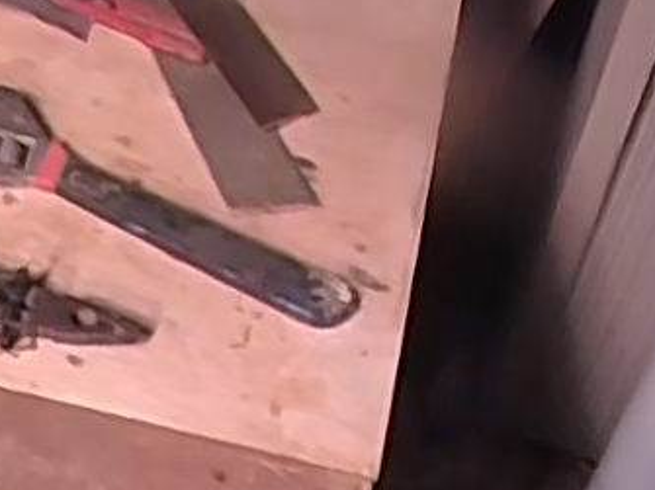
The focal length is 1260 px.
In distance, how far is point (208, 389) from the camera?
2.327 feet

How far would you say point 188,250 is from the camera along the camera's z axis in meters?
0.768

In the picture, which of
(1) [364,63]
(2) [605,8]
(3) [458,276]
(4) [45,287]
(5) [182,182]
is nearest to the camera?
(4) [45,287]

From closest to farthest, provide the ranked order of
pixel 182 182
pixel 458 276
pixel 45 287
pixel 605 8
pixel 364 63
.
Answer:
pixel 45 287 < pixel 182 182 < pixel 364 63 < pixel 605 8 < pixel 458 276

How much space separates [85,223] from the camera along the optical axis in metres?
0.767

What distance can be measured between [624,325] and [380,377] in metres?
0.809

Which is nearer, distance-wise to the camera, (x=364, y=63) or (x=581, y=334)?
(x=364, y=63)

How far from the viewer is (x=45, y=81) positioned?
33.00 inches

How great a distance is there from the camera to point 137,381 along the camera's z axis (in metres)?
0.708

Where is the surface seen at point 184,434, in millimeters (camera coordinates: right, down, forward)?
(-78, 104, 693)

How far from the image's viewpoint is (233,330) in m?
0.735

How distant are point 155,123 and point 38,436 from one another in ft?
0.777

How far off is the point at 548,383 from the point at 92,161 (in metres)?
1.069

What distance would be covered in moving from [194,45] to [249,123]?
82 millimetres

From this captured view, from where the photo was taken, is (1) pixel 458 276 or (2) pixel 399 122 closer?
(2) pixel 399 122

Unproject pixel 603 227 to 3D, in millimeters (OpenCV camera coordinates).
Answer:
(292, -19, 1377)

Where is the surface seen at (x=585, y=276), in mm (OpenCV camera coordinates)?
(289, 34, 1459)

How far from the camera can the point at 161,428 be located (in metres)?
0.693

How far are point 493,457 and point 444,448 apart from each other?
69 millimetres

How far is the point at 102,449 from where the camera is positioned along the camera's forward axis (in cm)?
67.9

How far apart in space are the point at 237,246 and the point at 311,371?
0.320 feet

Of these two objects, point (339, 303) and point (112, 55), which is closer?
point (339, 303)

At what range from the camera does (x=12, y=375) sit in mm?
699
